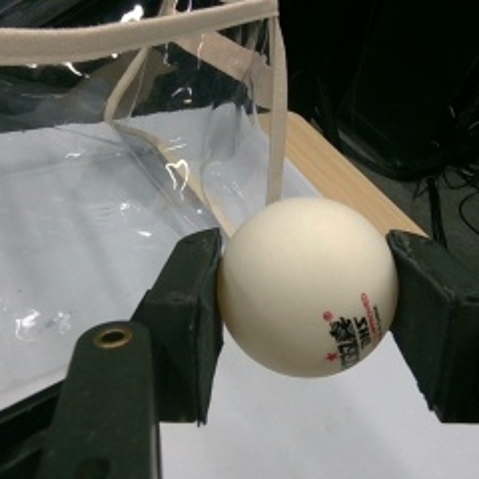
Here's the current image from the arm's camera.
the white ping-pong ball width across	3.7cm
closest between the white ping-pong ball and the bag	The white ping-pong ball
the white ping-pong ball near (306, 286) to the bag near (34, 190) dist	36.5cm
